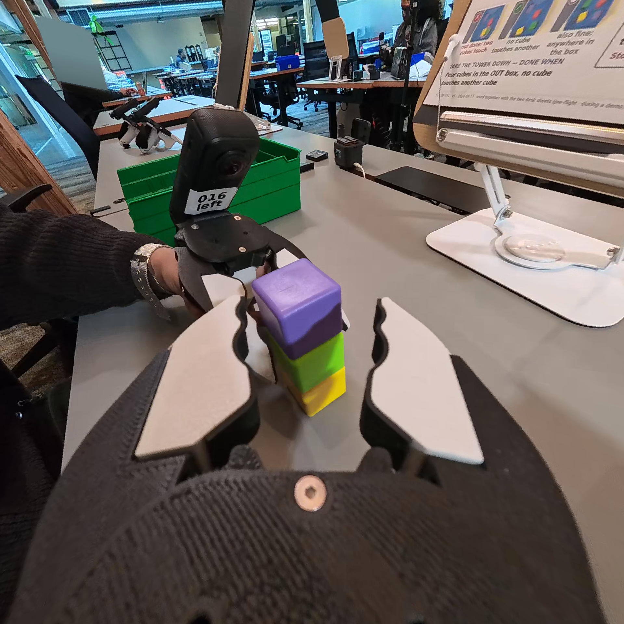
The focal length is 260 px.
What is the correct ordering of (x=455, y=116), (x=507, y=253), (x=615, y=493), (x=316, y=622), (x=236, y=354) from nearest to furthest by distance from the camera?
1. (x=316, y=622)
2. (x=236, y=354)
3. (x=615, y=493)
4. (x=455, y=116)
5. (x=507, y=253)

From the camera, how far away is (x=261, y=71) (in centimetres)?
367.2

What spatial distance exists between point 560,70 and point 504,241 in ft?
0.628

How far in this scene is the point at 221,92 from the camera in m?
1.071

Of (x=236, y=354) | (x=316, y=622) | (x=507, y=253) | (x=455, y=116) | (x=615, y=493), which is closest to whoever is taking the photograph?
(x=316, y=622)

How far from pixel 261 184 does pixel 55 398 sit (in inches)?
16.65

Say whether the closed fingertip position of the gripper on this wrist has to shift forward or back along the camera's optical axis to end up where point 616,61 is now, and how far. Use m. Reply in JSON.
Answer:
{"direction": "forward", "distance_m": 0.037}

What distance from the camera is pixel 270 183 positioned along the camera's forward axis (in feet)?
1.468

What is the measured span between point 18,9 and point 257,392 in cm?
672.4

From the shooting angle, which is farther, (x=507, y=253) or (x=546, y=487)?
(x=507, y=253)

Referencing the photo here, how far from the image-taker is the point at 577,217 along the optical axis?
392 millimetres

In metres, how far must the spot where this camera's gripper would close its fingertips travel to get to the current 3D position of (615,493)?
0.232

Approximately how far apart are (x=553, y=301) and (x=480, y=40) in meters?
0.270

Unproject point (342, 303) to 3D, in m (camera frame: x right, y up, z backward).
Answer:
(0.037, 0.010, -0.320)

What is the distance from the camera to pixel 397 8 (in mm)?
4386

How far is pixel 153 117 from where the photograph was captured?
1.472m

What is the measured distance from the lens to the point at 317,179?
62.6cm

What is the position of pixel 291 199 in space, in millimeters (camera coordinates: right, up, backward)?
(-39, 211, -492)

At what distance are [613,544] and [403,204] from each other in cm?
47.4

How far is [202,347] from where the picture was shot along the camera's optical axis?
0.092 m

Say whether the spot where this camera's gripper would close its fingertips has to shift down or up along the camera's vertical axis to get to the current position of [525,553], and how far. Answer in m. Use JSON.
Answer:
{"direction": "down", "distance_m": 0.050}

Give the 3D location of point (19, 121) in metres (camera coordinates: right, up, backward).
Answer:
(-5.096, 3.313, -4.558)

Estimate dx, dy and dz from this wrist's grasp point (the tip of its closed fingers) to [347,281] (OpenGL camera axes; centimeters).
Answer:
(4.7, 3.3, -20.4)

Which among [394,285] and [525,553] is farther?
[394,285]

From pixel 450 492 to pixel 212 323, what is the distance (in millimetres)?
91

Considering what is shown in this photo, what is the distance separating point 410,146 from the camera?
231.1 cm
